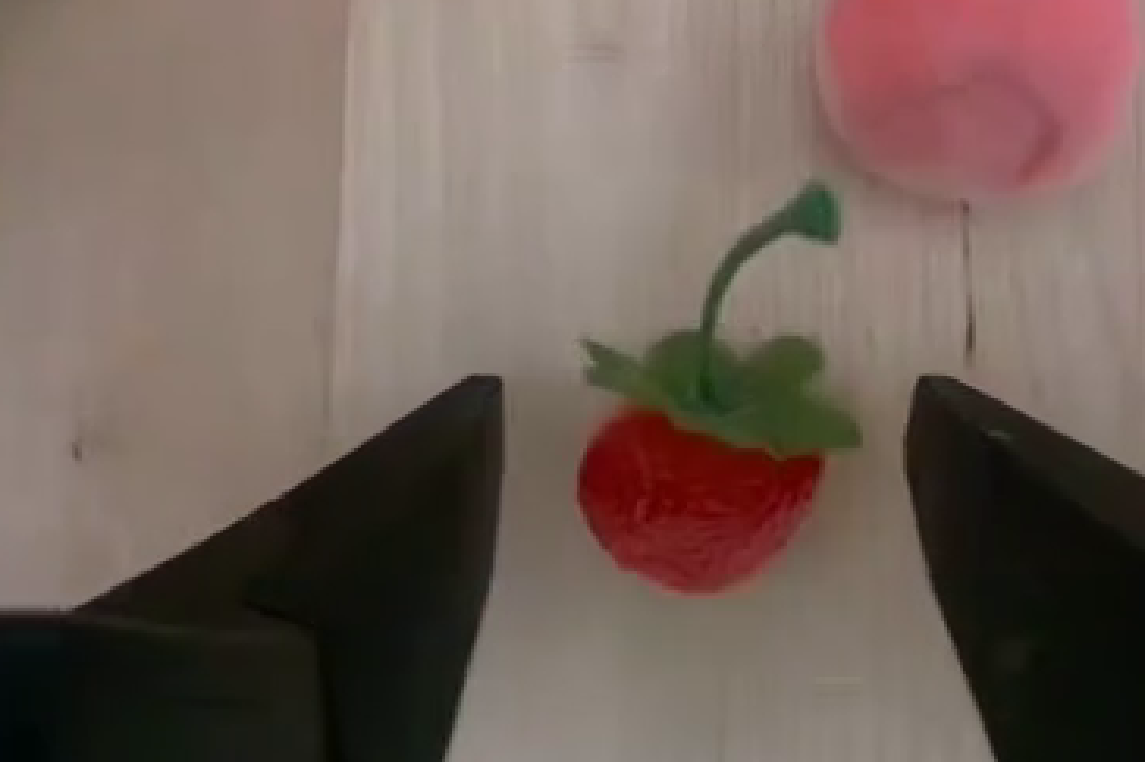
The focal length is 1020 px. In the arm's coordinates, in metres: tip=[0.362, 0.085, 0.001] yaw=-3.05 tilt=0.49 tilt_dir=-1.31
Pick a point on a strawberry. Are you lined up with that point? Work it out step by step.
Strawberry: pixel (697, 475)
Where the gripper would land: (715, 422)
Gap right in the image: about -0.002 m
Gap up in the image: about -0.005 m
Image right, in the arm's axes = (cos(yaw), sin(yaw)) = (cos(-3.05), sin(-3.05)) = (-0.996, -0.091)
Image up, in the arm's axes = (-sin(yaw), cos(yaw)) = (0.091, -0.996)
Move = gap right * image right + gap up * image up = -0.002 * (-0.996, -0.091) + (-0.005) * (0.091, -0.996) = (0.002, 0.005) m
New position = tip + move = (0.362, 0.085) + (0.002, 0.005) = (0.364, 0.090) m
Length of the move = sqrt(0.002^2 + 0.005^2) = 0.005 m
Lined up (within 0.02 m)? 0.005 < 0.02, so yes
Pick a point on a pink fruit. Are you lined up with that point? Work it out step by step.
Pink fruit: pixel (977, 45)
Where the gripper would land: (715, 422)
Gap right in the image: about 0.024 m
Gap up in the image: about 0.035 m
Image right, in the arm's axes = (cos(yaw), sin(yaw)) = (cos(-3.05), sin(-3.05)) = (-0.996, -0.091)
Image up, in the arm's axes = (-sin(yaw), cos(yaw)) = (0.091, -0.996)
Move = gap right * image right + gap up * image up = 0.024 * (-0.996, -0.091) + 0.035 * (0.091, -0.996) = (-0.021, -0.037) m
New position = tip + move = (0.362, 0.085) + (-0.021, -0.037) = (0.341, 0.048) m
Length of the move = sqrt((-0.021)^2 + (-0.037)^2) = 0.043 m
Lined up (within 0.02 m)? 0.043 >= 0.02, so no
